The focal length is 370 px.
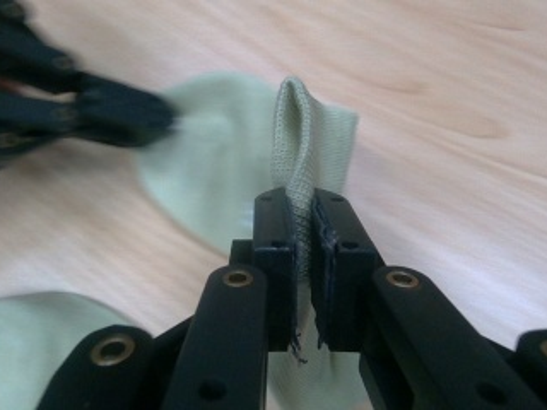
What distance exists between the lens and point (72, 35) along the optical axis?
0.202 meters

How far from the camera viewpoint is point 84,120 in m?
0.139

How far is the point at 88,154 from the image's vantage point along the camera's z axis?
0.177 m

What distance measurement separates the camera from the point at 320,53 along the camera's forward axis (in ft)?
0.638

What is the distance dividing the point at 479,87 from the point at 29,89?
20.5cm

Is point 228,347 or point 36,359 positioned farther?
point 36,359

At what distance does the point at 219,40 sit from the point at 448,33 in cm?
12.1

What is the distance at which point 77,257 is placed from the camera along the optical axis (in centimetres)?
16.0

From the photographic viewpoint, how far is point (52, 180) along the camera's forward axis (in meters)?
0.172

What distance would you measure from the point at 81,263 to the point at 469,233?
0.553ft

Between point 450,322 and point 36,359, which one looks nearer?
point 450,322

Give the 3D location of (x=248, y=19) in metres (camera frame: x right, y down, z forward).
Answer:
(-0.014, -0.102, 0.203)

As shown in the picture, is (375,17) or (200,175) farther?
(375,17)

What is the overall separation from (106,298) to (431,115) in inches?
6.71

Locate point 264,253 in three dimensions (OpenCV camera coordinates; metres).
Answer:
(-0.002, 0.010, 0.079)

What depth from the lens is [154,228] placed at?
164 mm

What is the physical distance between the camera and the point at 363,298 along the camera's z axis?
0.078 metres
